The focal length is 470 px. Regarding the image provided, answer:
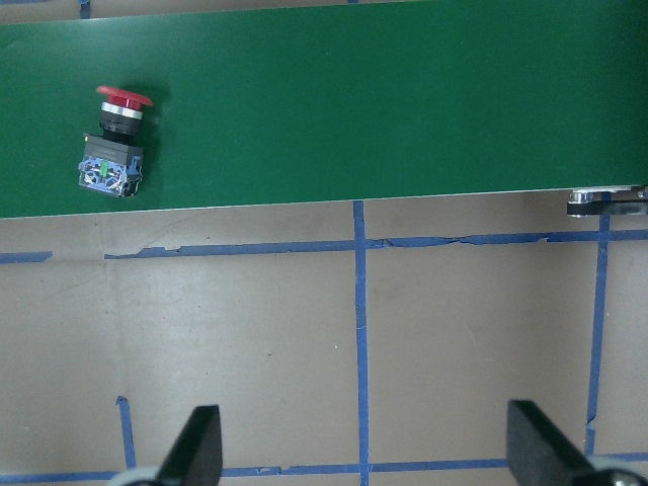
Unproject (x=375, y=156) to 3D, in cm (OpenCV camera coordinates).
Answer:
(3.9, -6.9, 37.3)

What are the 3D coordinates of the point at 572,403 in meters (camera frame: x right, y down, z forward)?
(0.254, 0.165, 0.483)

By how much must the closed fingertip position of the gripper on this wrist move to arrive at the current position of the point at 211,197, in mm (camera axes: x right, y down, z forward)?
(-104, -94, 217)

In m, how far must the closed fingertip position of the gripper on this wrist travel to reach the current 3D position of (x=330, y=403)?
0.34

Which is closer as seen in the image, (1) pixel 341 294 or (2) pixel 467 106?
(2) pixel 467 106

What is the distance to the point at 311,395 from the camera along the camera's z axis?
0.48 m

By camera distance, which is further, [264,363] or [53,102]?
[264,363]

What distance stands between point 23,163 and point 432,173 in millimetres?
327

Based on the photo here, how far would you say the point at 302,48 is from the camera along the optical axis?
364 mm

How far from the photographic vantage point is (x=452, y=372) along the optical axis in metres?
0.48

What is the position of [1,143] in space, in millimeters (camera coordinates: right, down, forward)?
(-259, -80, 373)

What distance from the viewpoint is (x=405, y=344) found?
473mm

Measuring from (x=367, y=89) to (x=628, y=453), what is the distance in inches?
18.22

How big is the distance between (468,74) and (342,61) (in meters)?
0.10

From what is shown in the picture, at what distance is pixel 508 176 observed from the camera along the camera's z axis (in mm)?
374

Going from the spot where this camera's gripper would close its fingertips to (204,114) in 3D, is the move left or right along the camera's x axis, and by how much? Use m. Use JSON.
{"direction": "left", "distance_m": 0.108}

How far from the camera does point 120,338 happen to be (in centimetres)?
47.2

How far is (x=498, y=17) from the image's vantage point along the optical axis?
361mm

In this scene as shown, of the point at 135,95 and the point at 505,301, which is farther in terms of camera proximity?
the point at 505,301

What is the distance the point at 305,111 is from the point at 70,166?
193 mm

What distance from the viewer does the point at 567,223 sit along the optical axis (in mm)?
454

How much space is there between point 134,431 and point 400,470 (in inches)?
11.05

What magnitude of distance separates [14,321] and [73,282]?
74mm

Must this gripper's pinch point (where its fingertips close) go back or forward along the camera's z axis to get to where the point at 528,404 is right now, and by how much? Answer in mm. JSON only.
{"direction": "back", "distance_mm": 21}

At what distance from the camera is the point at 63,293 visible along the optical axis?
46.4 cm
